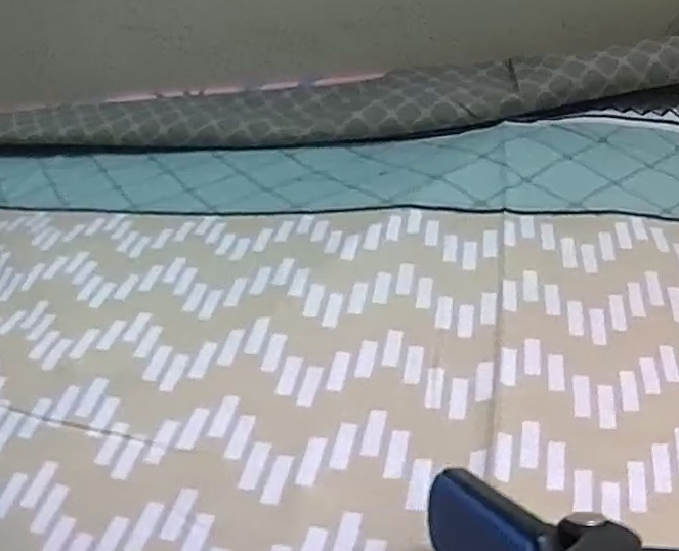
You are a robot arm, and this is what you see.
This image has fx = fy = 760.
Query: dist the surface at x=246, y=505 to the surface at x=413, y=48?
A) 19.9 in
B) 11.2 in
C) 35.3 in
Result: B
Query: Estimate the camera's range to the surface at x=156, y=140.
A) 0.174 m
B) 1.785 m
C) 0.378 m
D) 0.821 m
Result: C
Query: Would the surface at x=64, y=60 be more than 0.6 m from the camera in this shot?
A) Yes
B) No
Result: B
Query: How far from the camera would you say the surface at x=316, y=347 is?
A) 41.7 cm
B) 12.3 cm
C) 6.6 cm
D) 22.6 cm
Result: D
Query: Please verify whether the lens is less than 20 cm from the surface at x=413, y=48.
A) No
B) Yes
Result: A
